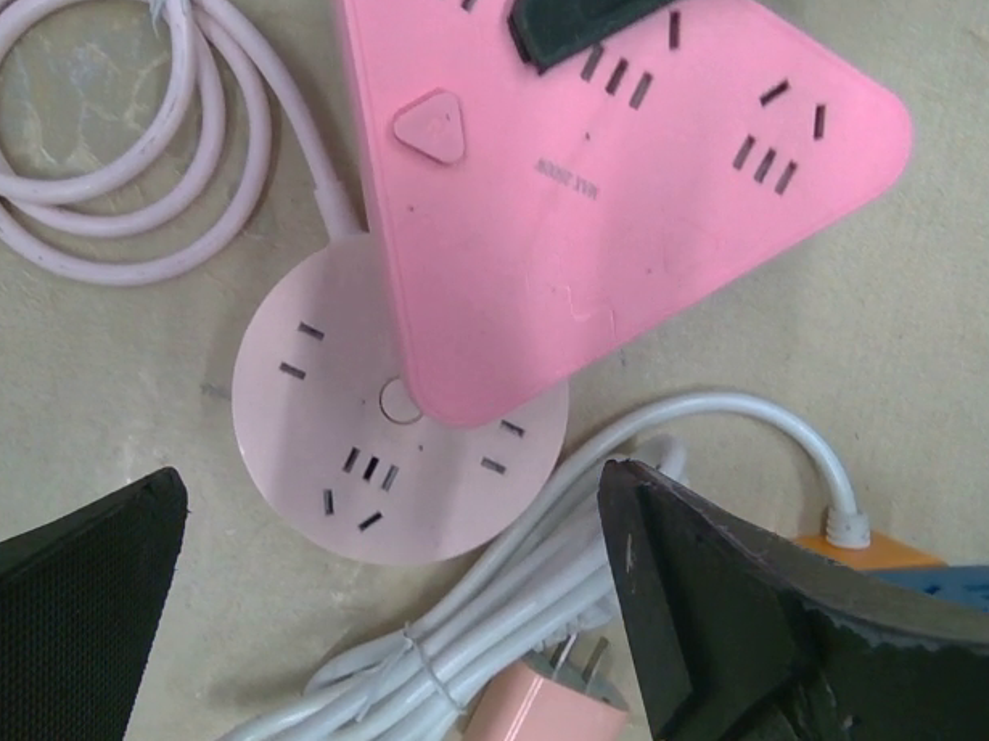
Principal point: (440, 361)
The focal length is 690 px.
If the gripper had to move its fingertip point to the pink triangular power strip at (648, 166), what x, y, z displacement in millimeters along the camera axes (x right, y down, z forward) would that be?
(54, -67, 4)

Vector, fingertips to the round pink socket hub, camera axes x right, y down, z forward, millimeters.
(-5, 13, 58)

